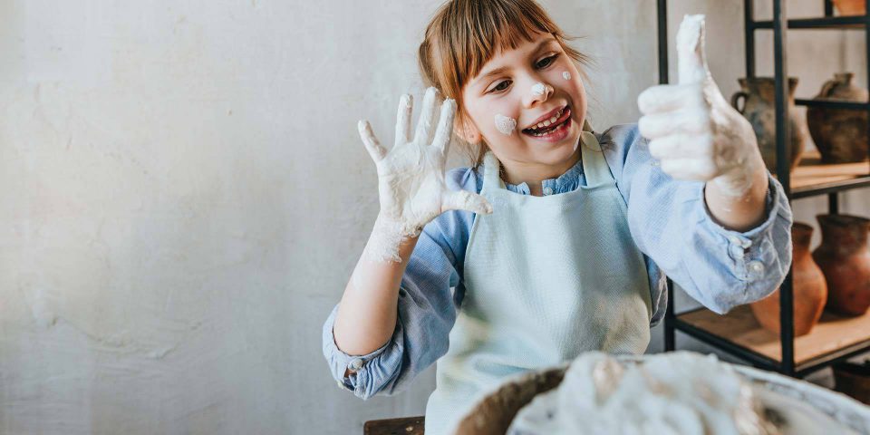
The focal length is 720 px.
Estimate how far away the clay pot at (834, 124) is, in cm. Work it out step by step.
Edges: (839, 72), (839, 163)
Actual size ~ 23.2 cm
Size in pixels = 163 - 72 = 91 px
Depth = focal length * actual size / size in pixels = 720 * 23.2 / 91 = 183.6 cm
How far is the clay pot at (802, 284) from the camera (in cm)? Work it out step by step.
Edges: (813, 227), (761, 326)
Actual size ~ 26.8 cm
Size in pixels = sqrt((813 - 761)**2 + (326 - 227)**2) = 112 px
Depth = focal length * actual size / size in pixels = 720 * 26.8 / 112 = 172.3 cm
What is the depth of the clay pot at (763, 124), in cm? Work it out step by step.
Edges: (771, 76), (771, 172)
Actual size ~ 23.2 cm
Size in pixels = 172 - 76 = 96 px
Depth = focal length * actual size / size in pixels = 720 * 23.2 / 96 = 174.0 cm
